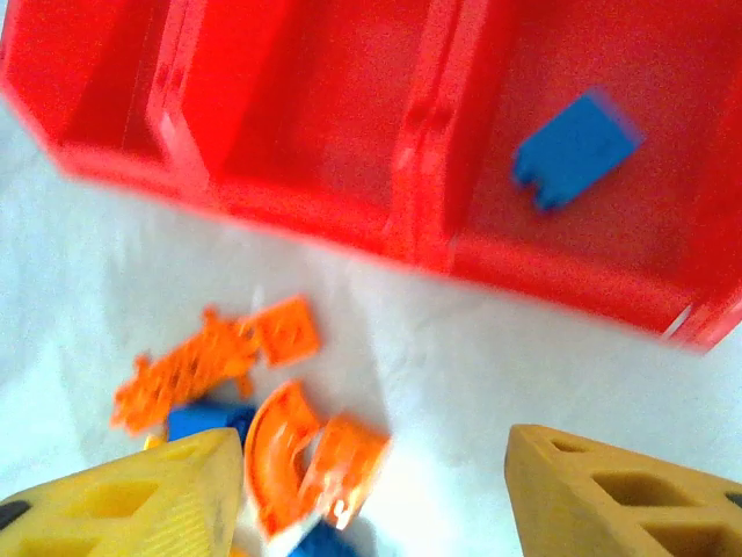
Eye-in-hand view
Operator: Which half of the photo should I crop off to keep the blue lego near [583, 144], right or left?
Robot: Left
Operator: After mirroring the image left-to-right, is the blue lego near [583, 144] on the right or left side?
Robot: Left
